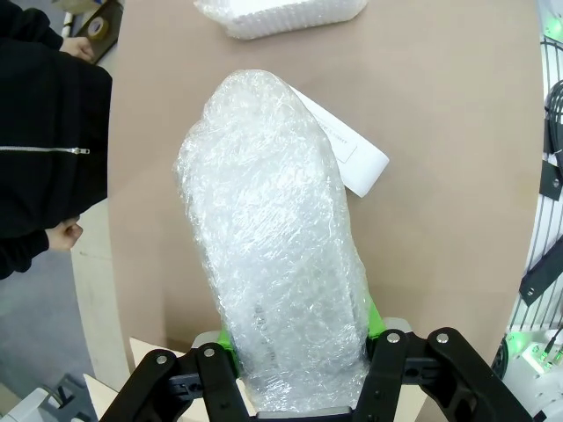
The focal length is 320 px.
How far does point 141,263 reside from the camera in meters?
0.432

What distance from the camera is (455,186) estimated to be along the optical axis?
34.1 centimetres

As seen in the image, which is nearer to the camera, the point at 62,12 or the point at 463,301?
the point at 463,301

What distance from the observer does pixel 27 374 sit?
197.9 centimetres

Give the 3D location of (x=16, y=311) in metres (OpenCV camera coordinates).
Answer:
(-2.130, 0.786, 1.836)

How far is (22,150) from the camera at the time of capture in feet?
1.134

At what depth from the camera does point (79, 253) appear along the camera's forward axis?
1541mm

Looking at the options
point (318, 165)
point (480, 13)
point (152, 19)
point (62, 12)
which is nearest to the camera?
point (318, 165)

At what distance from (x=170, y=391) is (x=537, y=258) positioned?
2.134 ft

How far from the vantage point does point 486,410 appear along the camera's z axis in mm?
63

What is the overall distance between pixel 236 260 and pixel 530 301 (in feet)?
2.098

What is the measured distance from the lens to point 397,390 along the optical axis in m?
0.075

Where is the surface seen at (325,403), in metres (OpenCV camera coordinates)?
(0.018, 0.075, 0.111)

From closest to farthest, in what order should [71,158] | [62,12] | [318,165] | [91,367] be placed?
1. [318,165]
2. [71,158]
3. [62,12]
4. [91,367]

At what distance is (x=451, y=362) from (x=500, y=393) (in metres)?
0.022

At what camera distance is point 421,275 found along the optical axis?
367 millimetres

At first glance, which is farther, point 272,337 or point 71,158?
point 71,158

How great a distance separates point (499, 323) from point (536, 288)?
0.207 m

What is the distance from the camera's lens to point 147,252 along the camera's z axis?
42.7 centimetres

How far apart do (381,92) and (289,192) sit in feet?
0.977

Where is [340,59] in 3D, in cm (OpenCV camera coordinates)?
(7.0, -18.0, 33.7)

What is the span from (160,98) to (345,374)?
0.392 metres

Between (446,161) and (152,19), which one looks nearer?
(446,161)
